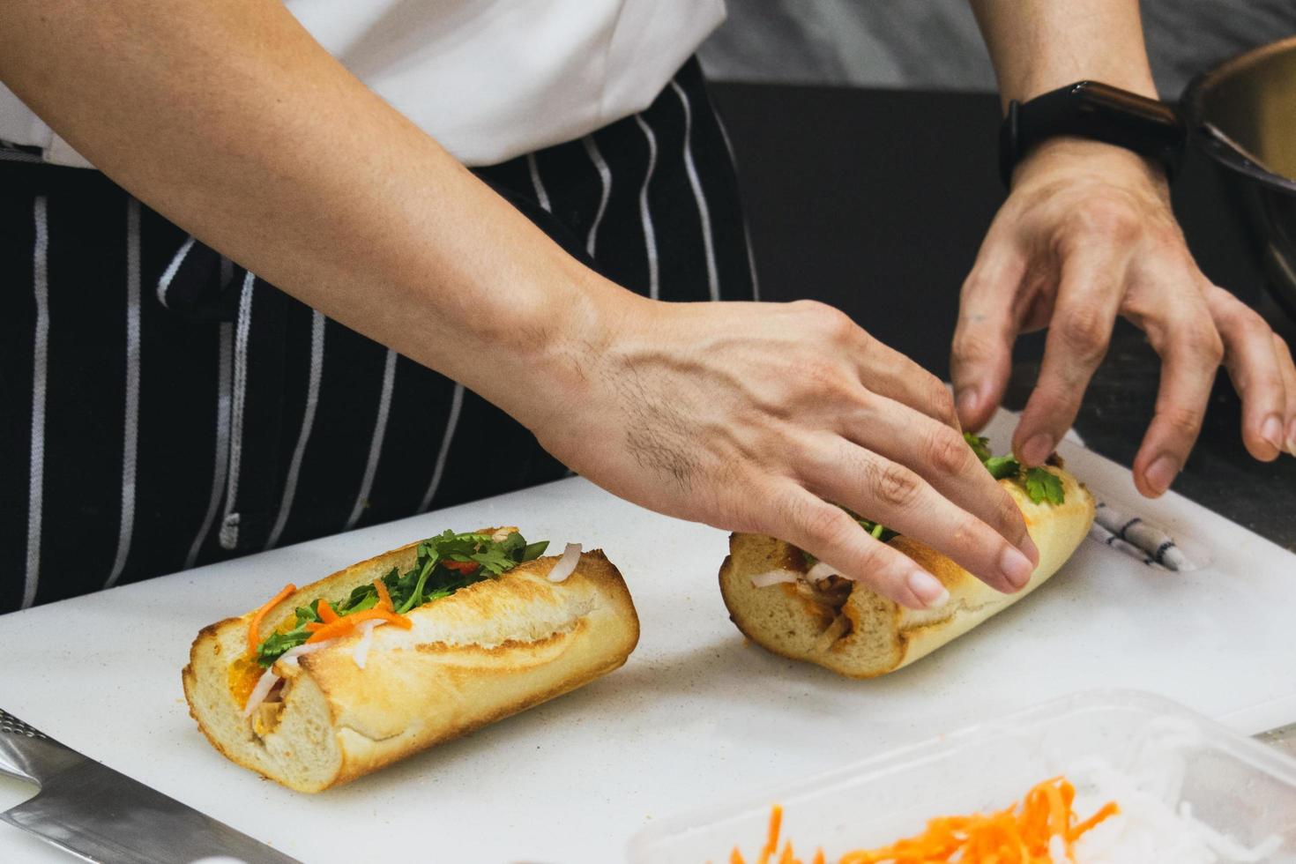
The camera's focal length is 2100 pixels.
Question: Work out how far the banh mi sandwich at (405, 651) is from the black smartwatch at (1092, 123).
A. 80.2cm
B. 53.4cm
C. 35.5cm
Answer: C.

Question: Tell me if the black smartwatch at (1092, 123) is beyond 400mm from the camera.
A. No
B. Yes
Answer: B.

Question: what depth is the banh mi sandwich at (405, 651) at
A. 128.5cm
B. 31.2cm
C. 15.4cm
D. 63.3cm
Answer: D.

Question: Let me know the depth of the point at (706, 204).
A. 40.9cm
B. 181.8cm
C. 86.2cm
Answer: C.

